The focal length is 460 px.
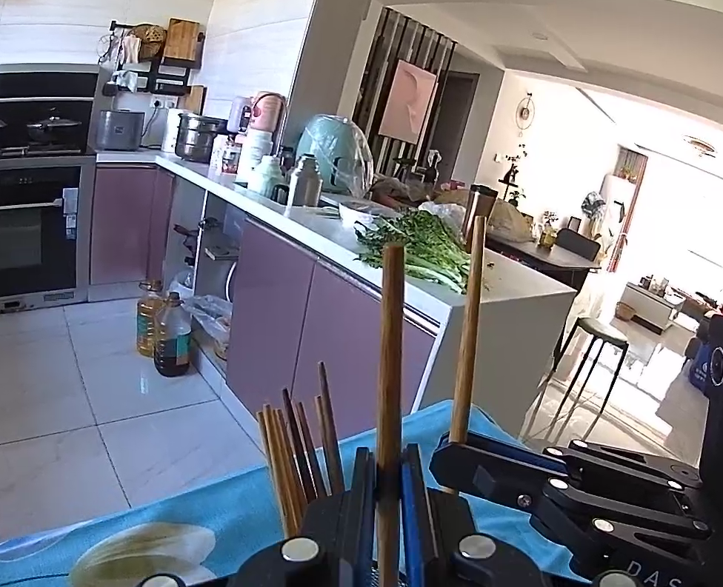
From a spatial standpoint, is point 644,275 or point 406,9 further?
point 644,275

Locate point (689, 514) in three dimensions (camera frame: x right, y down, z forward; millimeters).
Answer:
(128, 83, 128)

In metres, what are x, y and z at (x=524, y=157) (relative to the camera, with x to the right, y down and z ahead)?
(1.832, -1.599, 4.858)

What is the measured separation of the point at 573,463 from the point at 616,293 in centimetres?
544.3

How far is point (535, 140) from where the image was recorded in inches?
191.45

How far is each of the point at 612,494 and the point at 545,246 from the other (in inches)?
104.68

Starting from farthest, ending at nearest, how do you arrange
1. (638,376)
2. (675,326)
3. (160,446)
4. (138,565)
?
1. (675,326)
2. (638,376)
3. (160,446)
4. (138,565)

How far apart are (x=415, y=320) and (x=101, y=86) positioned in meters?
2.429

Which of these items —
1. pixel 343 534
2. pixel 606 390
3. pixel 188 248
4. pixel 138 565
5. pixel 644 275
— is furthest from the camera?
pixel 644 275

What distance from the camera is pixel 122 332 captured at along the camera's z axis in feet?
6.511

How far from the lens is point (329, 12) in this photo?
1.679m

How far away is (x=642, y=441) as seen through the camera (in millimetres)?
2366

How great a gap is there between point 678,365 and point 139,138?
15.705ft

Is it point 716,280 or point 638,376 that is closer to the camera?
point 638,376

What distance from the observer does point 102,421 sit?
1.407 metres

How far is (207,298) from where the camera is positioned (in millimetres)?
1765

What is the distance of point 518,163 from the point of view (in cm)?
485.4

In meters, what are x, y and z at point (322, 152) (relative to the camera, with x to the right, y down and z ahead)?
(-0.153, -0.551, 1.717)

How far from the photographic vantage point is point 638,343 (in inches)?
155.34

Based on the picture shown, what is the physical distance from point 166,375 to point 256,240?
2.636 ft

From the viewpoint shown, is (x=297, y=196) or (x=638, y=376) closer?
(x=297, y=196)

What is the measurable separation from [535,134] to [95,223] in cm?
460.5

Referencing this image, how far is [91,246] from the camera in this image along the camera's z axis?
2.076 m
